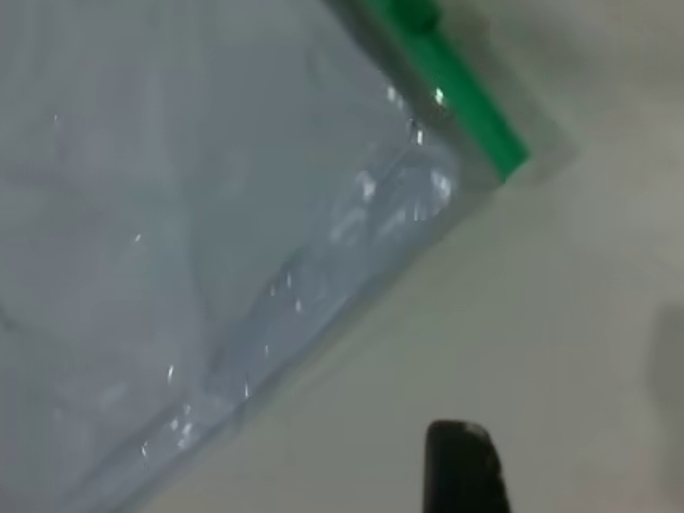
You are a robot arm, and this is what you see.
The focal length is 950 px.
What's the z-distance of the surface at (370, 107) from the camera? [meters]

Close to 0.249 meters.

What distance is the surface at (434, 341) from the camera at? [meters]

It's about 0.248 meters away.

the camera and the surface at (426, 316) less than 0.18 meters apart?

No.

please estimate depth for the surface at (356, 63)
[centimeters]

It's roughly 25.0 centimeters from the lens.

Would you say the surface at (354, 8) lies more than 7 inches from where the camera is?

Yes.

